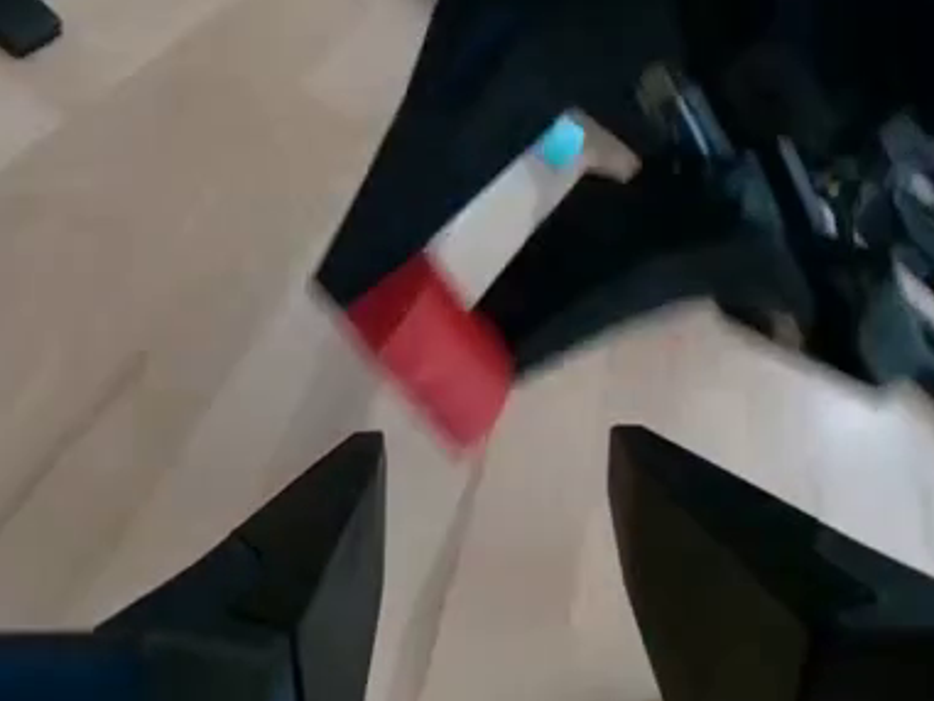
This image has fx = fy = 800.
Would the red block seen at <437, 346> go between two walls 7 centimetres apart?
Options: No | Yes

Yes

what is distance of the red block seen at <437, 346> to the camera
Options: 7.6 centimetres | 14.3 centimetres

14.3 centimetres

